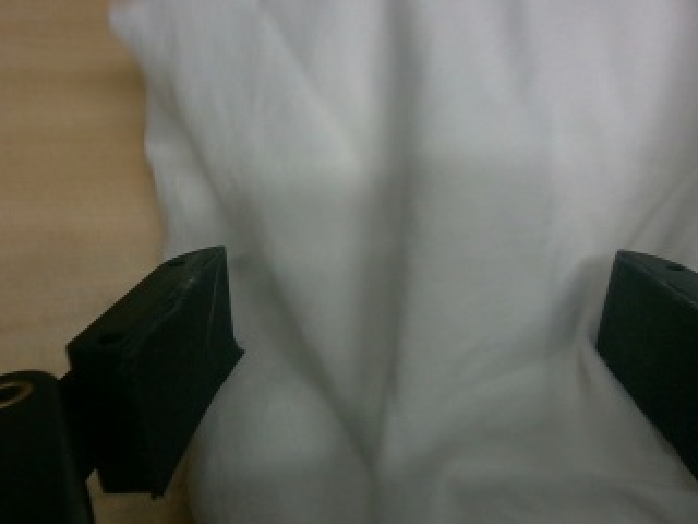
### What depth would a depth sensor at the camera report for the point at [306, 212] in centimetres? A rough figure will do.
About 11 centimeters from the camera.

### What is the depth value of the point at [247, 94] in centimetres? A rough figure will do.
It's roughly 13 centimeters from the lens.

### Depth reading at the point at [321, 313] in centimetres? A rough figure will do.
About 10 centimeters.

